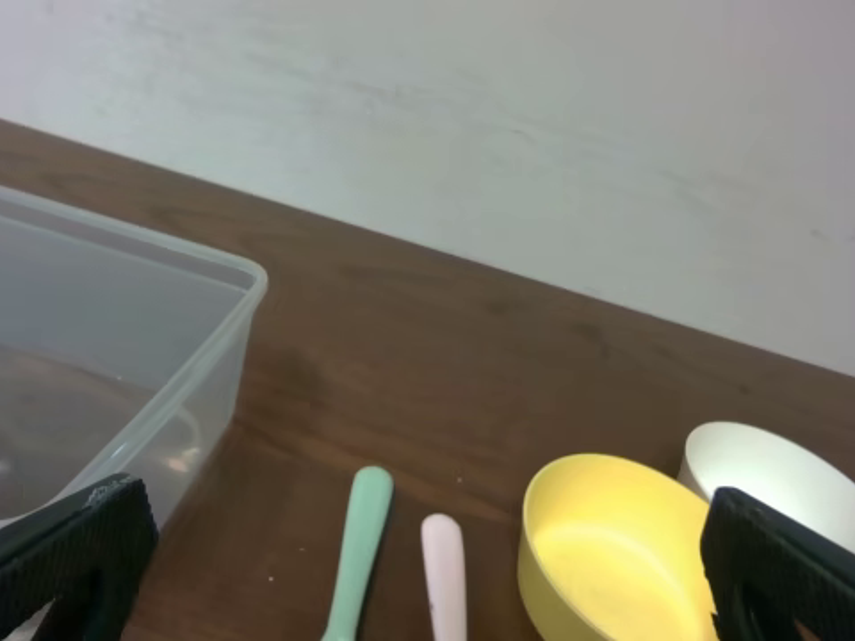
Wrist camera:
To set a cup down as far from the yellow bowl at (611,572) as possible, which side of the image should it go on, right or left? Answer in JSON. Answer: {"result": "left"}
Would the yellow bowl at (611,572) mostly fit inside a crop of the image's right half? Answer in JSON. Answer: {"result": "yes"}
Which side, right or left, should the arm veer to deliberately nudge the white bowl at (747,460)? Answer in JSON. Answer: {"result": "right"}
